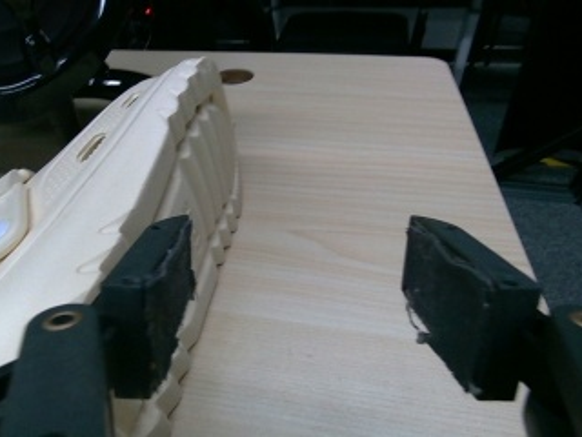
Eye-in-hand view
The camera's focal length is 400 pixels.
direct distance the ridged sole @ (188,182)–the surface at (541,193) (cm): 138.2
lens-to-ridged sole @ (188,182) distance (cm): 18.6
camera proximity the surface at (382,197) vs the surface at (401,254): surface at (401,254)
the surface at (401,254)–the surface at (484,254) distance (cm): 17.4
lens-to-surface at (541,193) distance (cm): 129.0
farther object (the surface at (90,188) | the surface at (481,137)): surface at (481,137)
measured depth of the surface at (484,254) (cm): 8.1
the surface at (401,266) observed depth (cm): 24.3
